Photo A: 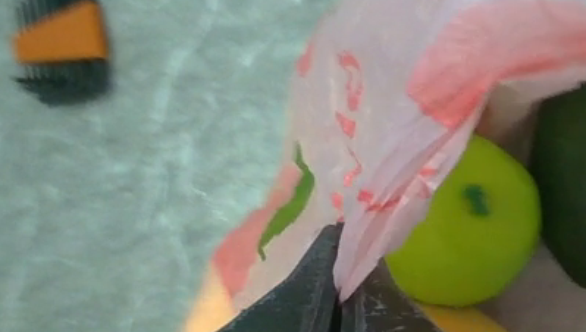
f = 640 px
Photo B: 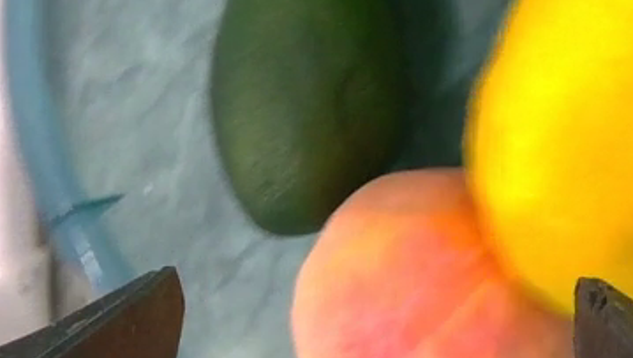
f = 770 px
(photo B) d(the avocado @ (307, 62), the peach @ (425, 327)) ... 78 millimetres
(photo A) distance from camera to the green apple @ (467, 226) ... 236 millimetres
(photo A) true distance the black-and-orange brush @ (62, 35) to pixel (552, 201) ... 272 millimetres
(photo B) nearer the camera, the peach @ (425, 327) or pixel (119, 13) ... the peach @ (425, 327)
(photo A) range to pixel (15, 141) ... 381 millimetres
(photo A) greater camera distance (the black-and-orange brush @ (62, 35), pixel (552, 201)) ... the black-and-orange brush @ (62, 35)
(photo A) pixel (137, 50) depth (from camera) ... 366 millimetres
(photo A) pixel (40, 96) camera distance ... 365 millimetres
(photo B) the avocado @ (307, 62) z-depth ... 208 millimetres
